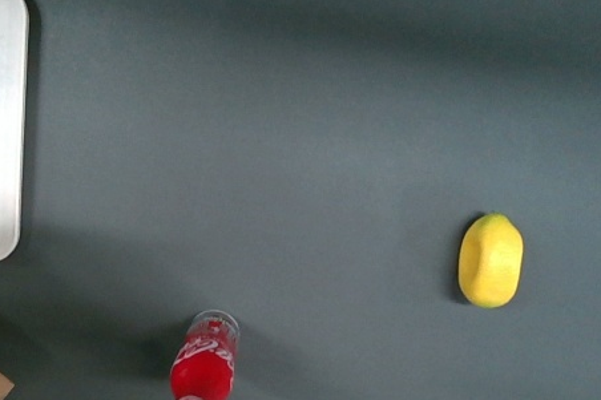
compared to the yellow lemon, the bottle is more to the left in this shot.
Looking at the image, the bottle is positioned relative to the yellow lemon in this vertical direction: down.
